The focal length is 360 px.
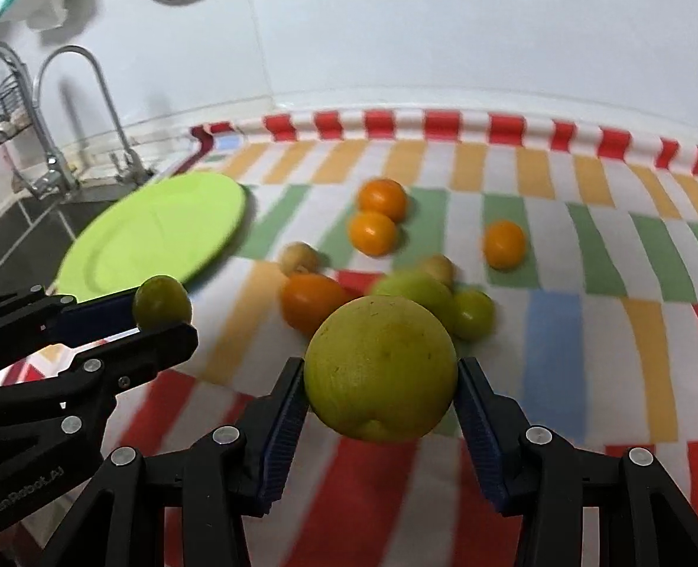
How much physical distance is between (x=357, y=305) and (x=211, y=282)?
201 millimetres

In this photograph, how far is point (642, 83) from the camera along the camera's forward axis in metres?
0.267

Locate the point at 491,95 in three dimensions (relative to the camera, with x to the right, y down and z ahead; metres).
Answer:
(0.160, -0.215, 0.354)

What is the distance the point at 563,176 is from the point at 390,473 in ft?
1.057

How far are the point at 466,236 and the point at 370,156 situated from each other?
0.557 feet

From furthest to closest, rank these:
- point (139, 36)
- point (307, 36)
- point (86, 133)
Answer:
point (86, 133) → point (139, 36) → point (307, 36)

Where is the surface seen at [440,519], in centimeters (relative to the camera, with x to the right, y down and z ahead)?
(3.9, 11.1, 14.0)

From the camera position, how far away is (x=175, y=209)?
1.195 feet

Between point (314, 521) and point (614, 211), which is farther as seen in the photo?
point (614, 211)

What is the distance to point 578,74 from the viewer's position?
29.7 centimetres

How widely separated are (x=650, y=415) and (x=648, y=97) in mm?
367

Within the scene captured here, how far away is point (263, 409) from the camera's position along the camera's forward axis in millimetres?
91

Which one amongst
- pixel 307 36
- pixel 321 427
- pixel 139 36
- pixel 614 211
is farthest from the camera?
pixel 139 36

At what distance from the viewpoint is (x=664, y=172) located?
30.0cm

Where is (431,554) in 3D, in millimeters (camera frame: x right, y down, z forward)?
(34, 124, 129)

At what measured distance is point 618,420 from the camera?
14.9 cm

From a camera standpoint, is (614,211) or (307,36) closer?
(614,211)

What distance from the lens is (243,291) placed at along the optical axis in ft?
0.874

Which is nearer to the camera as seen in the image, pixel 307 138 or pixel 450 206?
pixel 450 206

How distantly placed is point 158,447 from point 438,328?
185mm

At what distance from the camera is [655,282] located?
20.5 cm

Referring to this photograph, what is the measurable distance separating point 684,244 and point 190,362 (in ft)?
1.364

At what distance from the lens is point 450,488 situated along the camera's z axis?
5.91 inches
